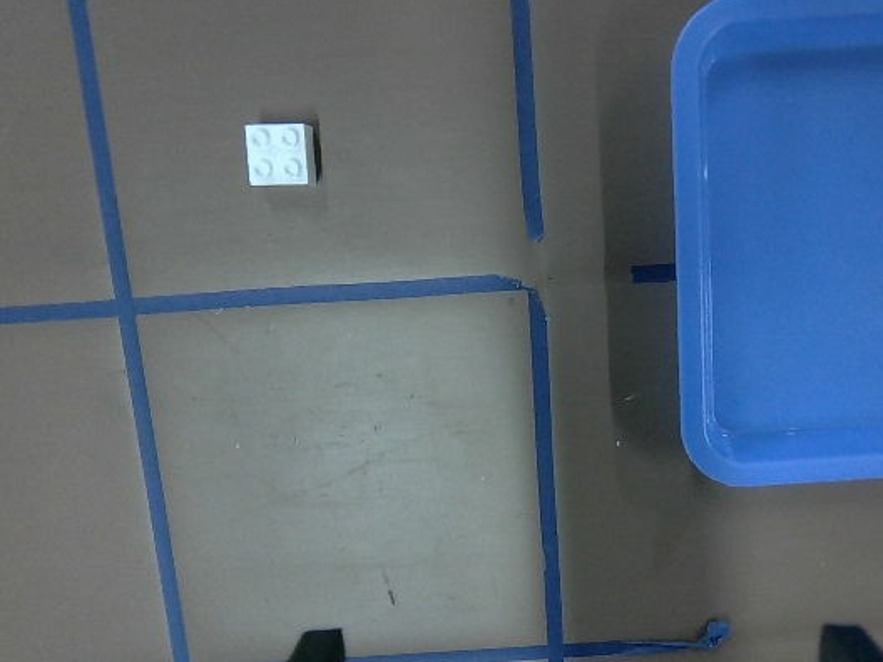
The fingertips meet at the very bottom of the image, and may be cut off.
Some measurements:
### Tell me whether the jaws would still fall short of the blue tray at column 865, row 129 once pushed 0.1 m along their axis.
yes

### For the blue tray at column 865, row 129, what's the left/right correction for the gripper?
right: 18 cm

